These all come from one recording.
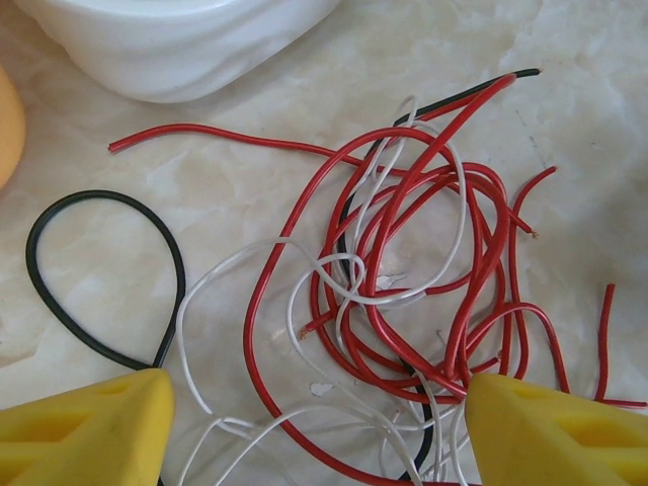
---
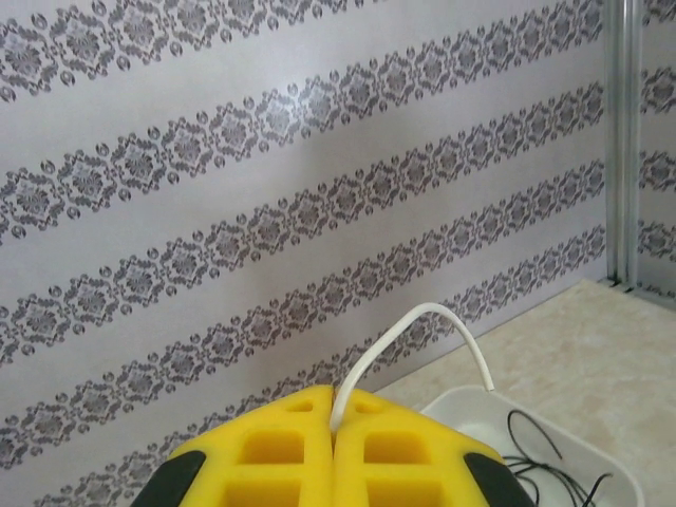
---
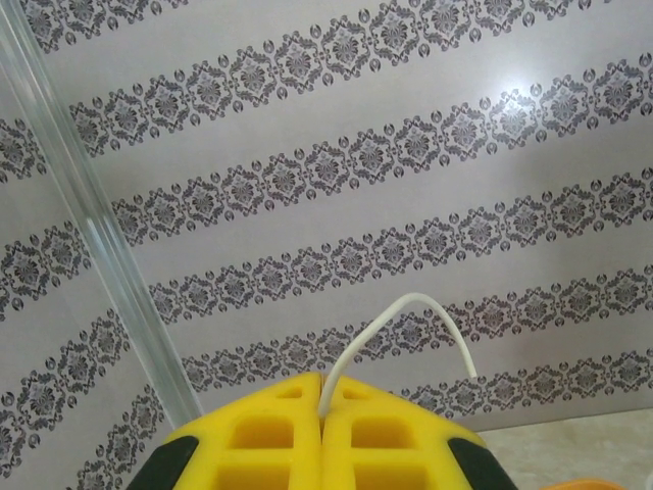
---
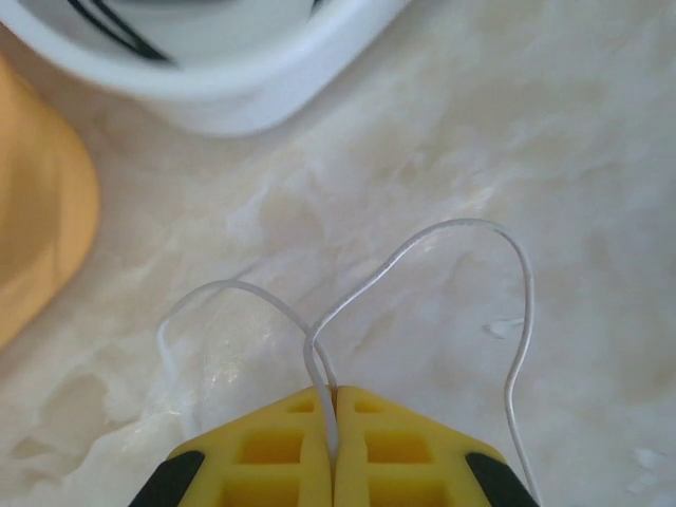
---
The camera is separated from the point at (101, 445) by 146 millimetres.
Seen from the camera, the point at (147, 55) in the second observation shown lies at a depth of 463 millimetres.
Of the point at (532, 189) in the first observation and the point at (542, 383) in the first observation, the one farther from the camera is the point at (532, 189) in the first observation.
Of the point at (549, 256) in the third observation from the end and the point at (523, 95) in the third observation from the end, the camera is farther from the point at (549, 256) in the third observation from the end.
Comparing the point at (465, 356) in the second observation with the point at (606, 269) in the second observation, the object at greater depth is the point at (606, 269) in the second observation.
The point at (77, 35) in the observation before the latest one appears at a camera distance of 498 millimetres.
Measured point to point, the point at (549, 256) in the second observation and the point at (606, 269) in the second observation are 167 millimetres apart.
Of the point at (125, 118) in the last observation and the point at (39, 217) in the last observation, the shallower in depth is the point at (39, 217) in the last observation.
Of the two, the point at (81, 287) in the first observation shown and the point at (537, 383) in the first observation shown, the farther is the point at (537, 383) in the first observation shown.
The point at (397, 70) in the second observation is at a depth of 572 millimetres.
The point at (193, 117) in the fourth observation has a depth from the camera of 121 millimetres.
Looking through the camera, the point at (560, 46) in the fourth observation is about 163 millimetres away.
